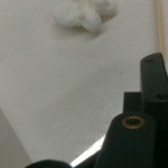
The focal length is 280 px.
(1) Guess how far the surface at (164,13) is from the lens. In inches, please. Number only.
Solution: 5.2
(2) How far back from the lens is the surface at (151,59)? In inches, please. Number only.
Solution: 4.0
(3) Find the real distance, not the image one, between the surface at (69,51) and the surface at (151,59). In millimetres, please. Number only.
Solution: 44
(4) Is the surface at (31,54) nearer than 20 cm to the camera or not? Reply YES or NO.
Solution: YES
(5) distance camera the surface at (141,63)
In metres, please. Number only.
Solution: 0.097
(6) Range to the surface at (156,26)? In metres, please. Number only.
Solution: 0.130
